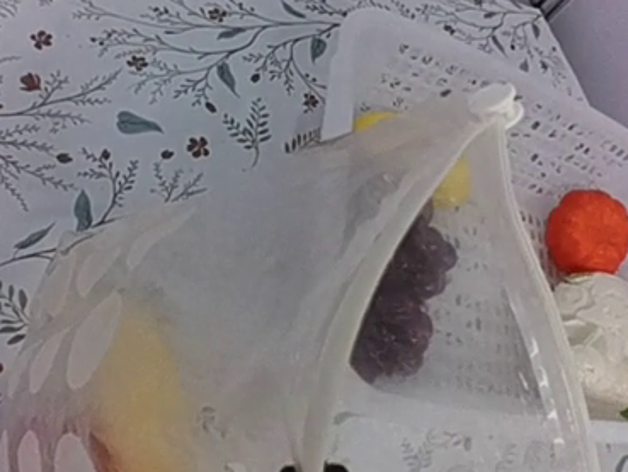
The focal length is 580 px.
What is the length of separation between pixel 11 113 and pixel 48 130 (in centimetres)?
2.9

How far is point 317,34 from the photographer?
1.589ft

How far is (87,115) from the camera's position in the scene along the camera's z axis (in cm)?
36.2

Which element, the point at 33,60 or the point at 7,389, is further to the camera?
the point at 33,60

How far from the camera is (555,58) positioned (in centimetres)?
64.9

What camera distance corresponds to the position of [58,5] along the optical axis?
0.386 meters

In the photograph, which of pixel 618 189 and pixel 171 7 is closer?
pixel 171 7

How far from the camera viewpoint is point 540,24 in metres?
0.672

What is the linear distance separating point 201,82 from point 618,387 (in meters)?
0.372

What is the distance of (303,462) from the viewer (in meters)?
0.088

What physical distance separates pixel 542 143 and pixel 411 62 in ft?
0.479

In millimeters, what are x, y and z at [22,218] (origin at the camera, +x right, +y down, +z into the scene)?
(-174, -8, 318)

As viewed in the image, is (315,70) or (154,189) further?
(315,70)

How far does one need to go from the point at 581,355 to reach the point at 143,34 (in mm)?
393

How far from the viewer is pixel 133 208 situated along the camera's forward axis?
352mm

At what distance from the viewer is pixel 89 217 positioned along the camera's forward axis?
1.104 feet

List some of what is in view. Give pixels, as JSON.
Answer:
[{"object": "pale zipper strip", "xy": [341, 322]}]

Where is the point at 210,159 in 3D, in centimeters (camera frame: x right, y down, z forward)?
(-7.1, -5.2, 39.0)
